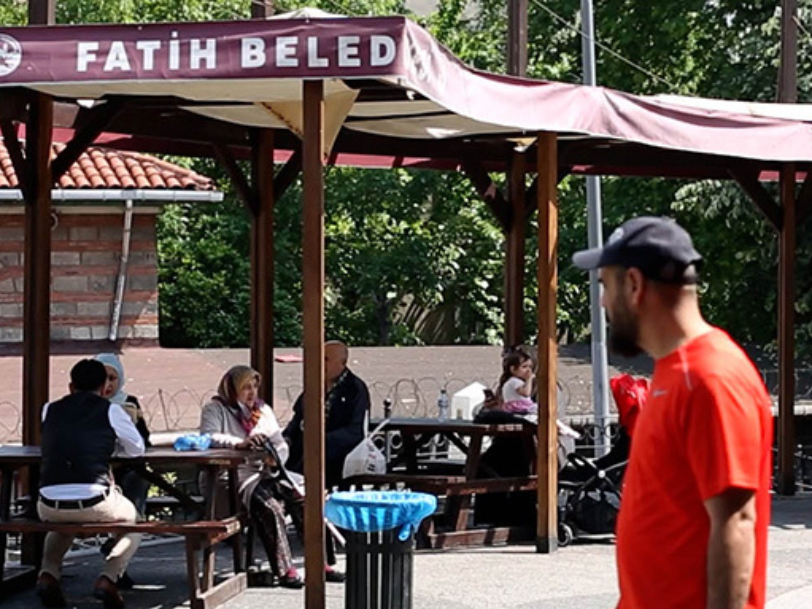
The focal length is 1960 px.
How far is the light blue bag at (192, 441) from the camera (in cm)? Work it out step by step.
Edges: (173, 442), (211, 442)
Actual size ~ 23.5 cm
Apparent size = 211 - 173 = 38 px
Depth = focal length * actual size / apparent size = 1960 * 23.5 / 38 = 1212.1 cm
